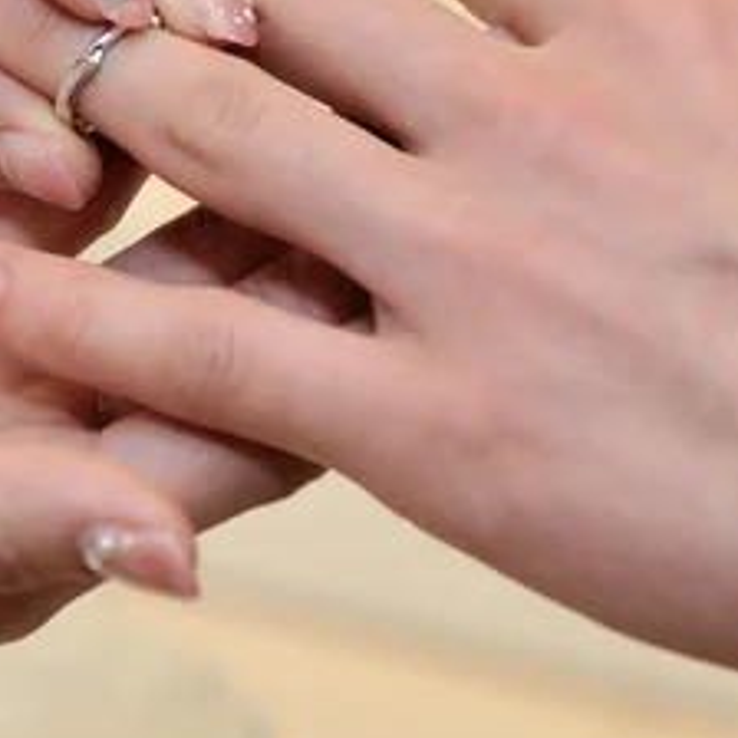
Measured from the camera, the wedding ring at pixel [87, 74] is 46.1 cm away.
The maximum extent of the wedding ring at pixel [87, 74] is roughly 2.0 cm.
